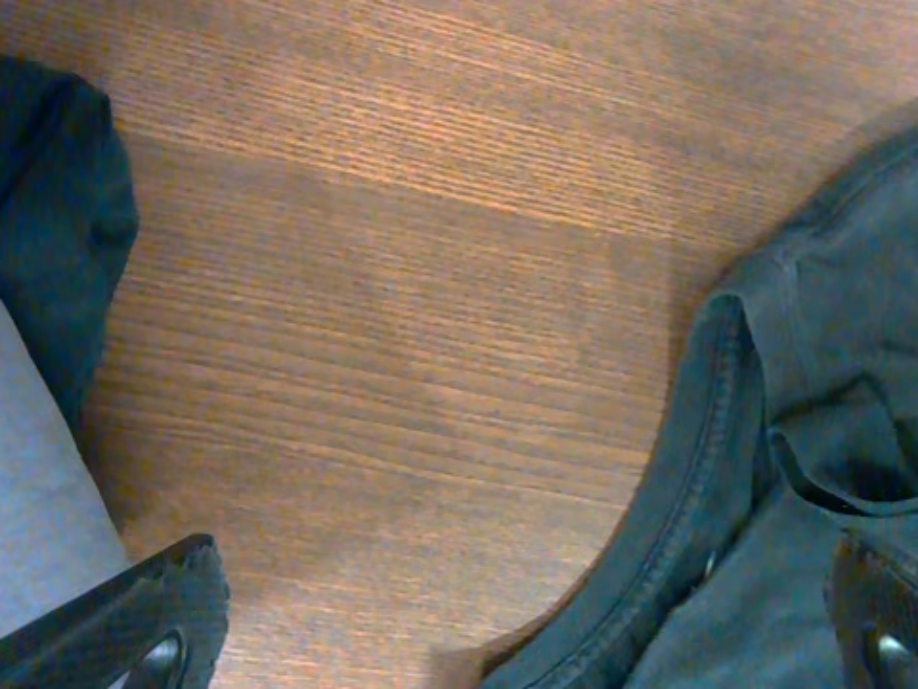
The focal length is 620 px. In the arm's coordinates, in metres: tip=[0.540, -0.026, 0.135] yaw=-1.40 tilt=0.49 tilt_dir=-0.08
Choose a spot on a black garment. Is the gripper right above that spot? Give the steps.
Black garment: at (21, 155)
Spot straight below the gripper: (480, 443)
Error right in the picture ~ -0.129 m
Error up in the picture ~ 0.086 m
Picture right, in the arm's axes = (cos(yaw), sin(yaw)) = (cos(-1.40), sin(-1.40)) = (0.170, -0.985)
Picture up, in the arm's axes = (-sin(yaw), cos(yaw)) = (0.985, 0.170)
Move = error right * picture right + error up * picture up = -0.129 * (0.170, -0.985) + 0.086 * (0.985, 0.170) = (0.063, 0.142) m
Goal = tip + move = (0.540, -0.026) + (0.063, 0.142) = (0.603, 0.116) m
Length of the move = sqrt(0.063**2 + 0.142**2) = 0.155 m
Lined up (within 0.02 m)? 0.155 >= 0.02, so no
